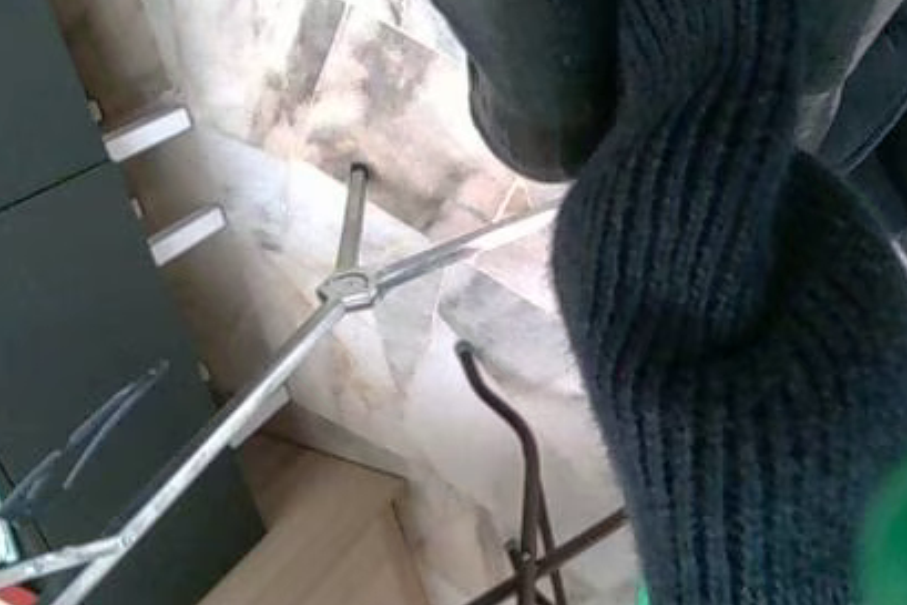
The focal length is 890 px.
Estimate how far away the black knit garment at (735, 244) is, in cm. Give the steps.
Physical size ≈ 2.2 cm
Edge pixels: (558, 298), (864, 206)
Size in the image = √((864 - 558)² + (298 - 206)²) = 320 px
Distance = focal length · physical size / size in the image = 890 · 2.2 / 320 = 6.1 cm
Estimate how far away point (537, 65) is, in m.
0.066
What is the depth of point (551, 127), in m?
0.072
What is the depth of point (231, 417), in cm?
89.1
